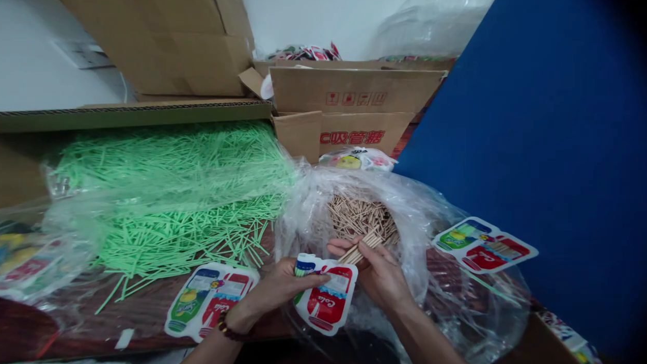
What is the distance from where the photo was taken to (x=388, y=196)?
42.8 centimetres

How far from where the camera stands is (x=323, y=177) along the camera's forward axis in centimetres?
44.9

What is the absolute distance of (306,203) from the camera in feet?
1.278

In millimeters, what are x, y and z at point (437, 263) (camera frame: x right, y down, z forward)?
(272, 260, 402)

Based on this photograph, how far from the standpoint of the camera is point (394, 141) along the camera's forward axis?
72.2cm

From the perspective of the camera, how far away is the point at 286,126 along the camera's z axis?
1.359ft

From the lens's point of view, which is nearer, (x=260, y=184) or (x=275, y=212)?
(x=260, y=184)

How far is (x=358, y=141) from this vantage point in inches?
25.81

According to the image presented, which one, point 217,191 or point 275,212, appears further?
point 275,212

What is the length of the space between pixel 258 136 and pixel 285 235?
1.221ft

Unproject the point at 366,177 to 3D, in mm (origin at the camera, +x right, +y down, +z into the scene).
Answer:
(111, -17, 435)

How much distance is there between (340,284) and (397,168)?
1.661ft

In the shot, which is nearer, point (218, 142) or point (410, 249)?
point (410, 249)

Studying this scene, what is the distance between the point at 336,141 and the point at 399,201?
1.219 feet

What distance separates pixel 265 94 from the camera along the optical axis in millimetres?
468

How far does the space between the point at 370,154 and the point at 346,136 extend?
5.04 inches

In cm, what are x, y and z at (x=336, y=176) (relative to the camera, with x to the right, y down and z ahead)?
(3.7, -2.0, 47.1)

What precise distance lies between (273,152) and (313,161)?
152mm

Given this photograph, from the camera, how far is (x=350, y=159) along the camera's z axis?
1.862 ft

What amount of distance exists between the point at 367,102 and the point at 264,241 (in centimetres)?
60.6

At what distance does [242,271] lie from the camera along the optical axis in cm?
34.5
